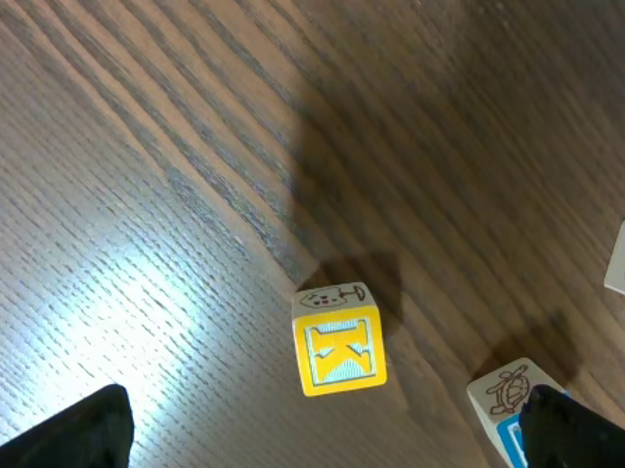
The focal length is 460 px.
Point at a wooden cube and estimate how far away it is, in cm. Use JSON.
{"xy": [337, 327], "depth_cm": 15.4}
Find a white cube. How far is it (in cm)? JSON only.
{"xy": [498, 391], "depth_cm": 18.3}
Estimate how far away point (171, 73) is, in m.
0.161
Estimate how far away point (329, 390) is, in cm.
15.9
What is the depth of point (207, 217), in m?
0.173
